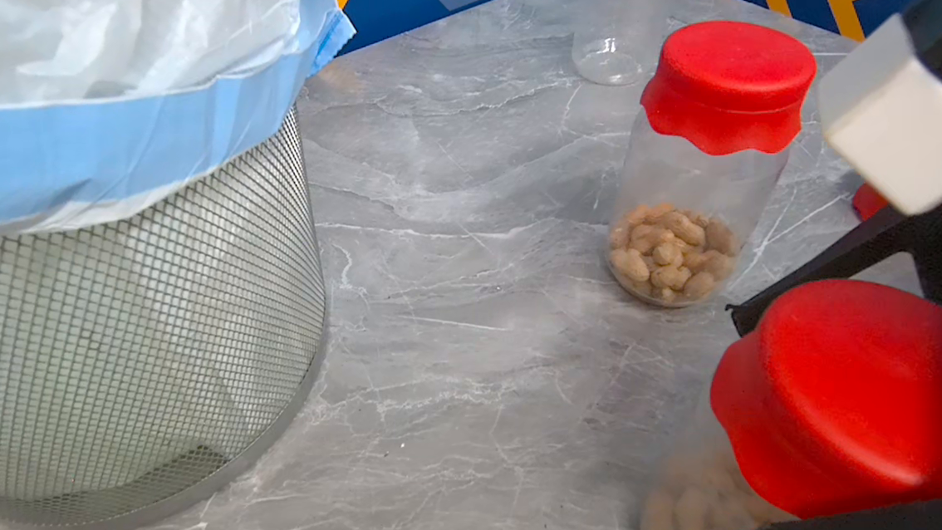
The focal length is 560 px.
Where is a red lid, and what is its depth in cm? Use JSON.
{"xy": [726, 92], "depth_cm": 24.3}
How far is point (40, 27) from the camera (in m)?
0.110
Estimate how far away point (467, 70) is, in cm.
53.3
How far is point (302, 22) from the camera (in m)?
0.187
